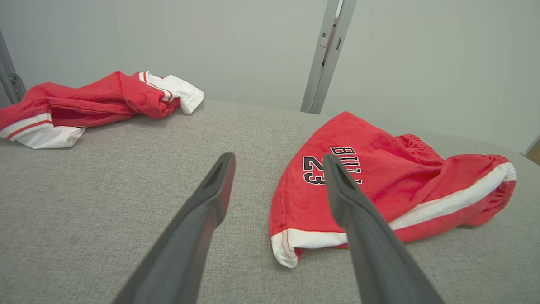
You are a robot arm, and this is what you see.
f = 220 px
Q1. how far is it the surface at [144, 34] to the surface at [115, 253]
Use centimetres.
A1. Approx. 68.3 centimeters

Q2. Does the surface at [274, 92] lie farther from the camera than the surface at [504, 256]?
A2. Yes

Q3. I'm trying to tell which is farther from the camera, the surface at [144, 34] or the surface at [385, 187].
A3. The surface at [144, 34]

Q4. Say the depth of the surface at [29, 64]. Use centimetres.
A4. Approx. 68.0 centimeters

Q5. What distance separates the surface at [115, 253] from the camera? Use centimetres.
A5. Approx. 17.7 centimeters

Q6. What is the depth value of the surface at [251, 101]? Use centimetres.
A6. Approx. 76.2 centimeters

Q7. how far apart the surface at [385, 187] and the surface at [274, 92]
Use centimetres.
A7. Approx. 58.0 centimeters

